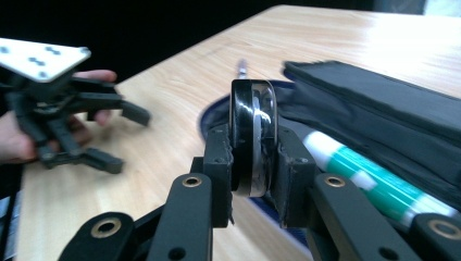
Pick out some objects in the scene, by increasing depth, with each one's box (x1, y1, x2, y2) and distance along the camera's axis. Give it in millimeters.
1. green and white tube: [303, 132, 460, 227]; 140 mm
2. dark blue pencil case: [200, 61, 461, 210]; 159 mm
3. silver pen: [237, 59, 247, 79]; 364 mm

